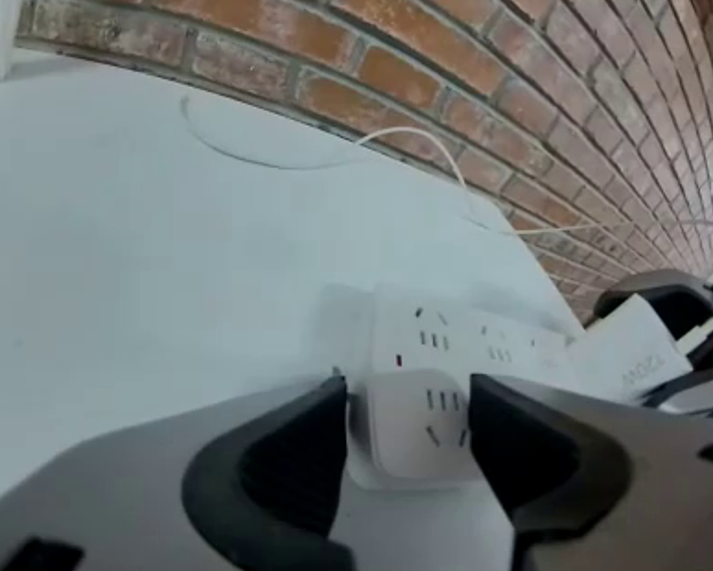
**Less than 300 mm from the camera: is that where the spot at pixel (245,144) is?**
Yes.

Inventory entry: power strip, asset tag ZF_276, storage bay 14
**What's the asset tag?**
ZF_276

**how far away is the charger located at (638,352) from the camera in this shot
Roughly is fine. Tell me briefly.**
Depth: 112 mm.

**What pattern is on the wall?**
Reddish-brown brickwork

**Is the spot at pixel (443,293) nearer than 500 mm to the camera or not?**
Yes.

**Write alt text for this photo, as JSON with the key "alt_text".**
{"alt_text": "A gripper with black fingertips around a white socket block, beside a power strip on a white surface near a brick wall."}

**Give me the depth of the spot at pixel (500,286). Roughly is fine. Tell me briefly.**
255 mm.

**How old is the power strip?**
I can't tell its age from the photo.

